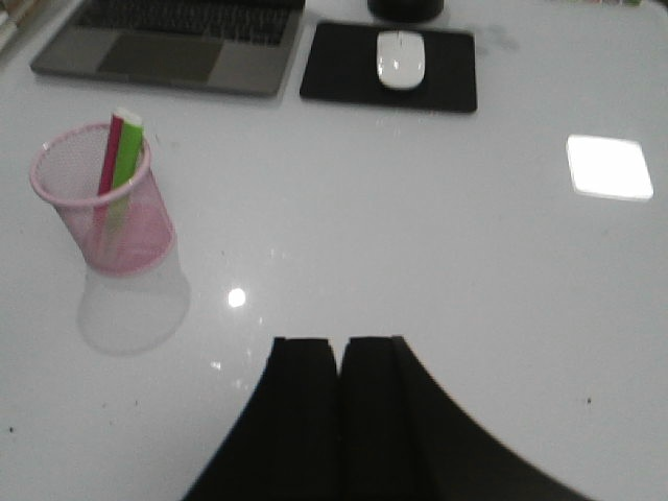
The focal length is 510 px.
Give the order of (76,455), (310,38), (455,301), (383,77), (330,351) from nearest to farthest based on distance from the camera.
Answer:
(330,351), (76,455), (455,301), (383,77), (310,38)

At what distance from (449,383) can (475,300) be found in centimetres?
8.2

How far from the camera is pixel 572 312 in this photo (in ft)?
1.438

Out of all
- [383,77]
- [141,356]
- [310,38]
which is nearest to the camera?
[141,356]

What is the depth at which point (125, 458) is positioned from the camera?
0.365 meters

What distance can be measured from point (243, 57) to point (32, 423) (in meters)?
0.466

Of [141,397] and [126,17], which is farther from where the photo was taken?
[126,17]

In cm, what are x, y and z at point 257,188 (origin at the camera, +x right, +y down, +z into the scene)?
(-7.5, -5.1, 52.6)

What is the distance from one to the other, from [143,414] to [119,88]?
41.2cm

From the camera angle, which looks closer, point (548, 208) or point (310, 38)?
point (548, 208)

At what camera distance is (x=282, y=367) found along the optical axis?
10.2cm

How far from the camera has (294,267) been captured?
18.31 inches

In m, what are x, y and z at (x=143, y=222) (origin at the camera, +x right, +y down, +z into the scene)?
(-0.155, -0.013, 0.427)

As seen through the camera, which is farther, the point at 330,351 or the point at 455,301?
the point at 455,301

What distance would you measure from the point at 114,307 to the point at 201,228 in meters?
0.106

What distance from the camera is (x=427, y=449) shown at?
0.250ft

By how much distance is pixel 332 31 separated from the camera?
0.705 metres

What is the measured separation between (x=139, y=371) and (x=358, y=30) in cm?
52.6

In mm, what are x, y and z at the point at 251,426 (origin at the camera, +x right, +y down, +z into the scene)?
(-13, 30, 83)

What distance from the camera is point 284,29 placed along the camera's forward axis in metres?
0.692

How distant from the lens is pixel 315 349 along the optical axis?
4.39 inches

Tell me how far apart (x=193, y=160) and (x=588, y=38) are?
21.64 inches

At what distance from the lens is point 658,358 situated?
413mm
